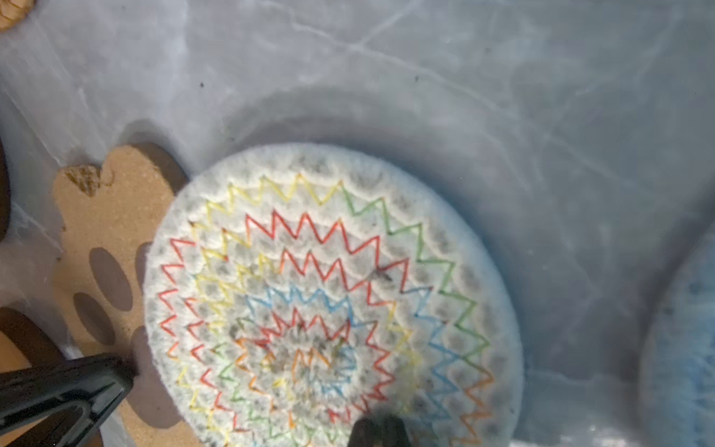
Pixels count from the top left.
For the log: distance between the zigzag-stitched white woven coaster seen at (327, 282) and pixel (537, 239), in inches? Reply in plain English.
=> Straight-line distance, the zigzag-stitched white woven coaster seen at (327, 282) to pixel (537, 239): 2 in.
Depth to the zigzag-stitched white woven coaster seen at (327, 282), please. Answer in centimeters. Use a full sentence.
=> In camera coordinates, the zigzag-stitched white woven coaster seen at (327, 282) has a depth of 9 cm.
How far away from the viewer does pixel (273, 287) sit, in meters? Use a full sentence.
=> The estimated depth of pixel (273, 287) from the camera is 0.09 m.
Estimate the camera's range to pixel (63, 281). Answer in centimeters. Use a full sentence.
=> The range from the camera to pixel (63, 281) is 16 cm.
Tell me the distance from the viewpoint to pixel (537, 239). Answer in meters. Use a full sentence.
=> The depth of pixel (537, 239) is 0.07 m.
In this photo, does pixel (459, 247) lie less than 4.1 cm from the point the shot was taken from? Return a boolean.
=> false
